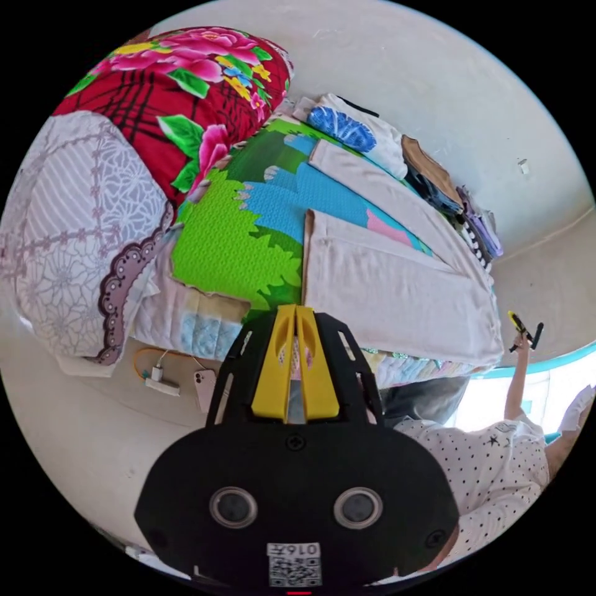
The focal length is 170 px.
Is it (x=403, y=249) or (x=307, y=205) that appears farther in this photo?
(x=403, y=249)

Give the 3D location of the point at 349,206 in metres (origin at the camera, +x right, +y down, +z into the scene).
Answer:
(0.095, -0.181, 0.293)

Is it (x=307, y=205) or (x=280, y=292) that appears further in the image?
(x=307, y=205)

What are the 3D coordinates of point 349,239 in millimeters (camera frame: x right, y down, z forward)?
(79, -98, 258)

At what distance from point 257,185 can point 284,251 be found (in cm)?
11.4

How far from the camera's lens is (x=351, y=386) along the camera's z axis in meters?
0.067

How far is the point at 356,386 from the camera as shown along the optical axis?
6.7cm

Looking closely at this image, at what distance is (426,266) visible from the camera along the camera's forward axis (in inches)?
13.55

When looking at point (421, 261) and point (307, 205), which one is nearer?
point (307, 205)

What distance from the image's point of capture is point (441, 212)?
21.85 inches

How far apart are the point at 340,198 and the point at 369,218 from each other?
7.1 centimetres

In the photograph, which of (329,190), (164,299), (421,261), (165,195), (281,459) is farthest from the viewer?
(421,261)

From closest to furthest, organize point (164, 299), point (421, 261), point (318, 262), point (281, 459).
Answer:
point (281, 459) < point (164, 299) < point (318, 262) < point (421, 261)

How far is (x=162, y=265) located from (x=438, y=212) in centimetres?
85.1

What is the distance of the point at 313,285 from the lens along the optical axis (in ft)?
0.701

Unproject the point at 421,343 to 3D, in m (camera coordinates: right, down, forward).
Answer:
(0.227, 0.076, 0.273)

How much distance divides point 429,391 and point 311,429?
76.4cm

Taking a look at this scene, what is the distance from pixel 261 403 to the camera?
6.2cm

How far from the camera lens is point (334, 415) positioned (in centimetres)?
5.9

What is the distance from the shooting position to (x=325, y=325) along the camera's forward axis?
0.100 meters

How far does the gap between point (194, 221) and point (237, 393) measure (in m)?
0.201

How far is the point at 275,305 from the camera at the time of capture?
196mm

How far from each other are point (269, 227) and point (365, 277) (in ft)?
0.518
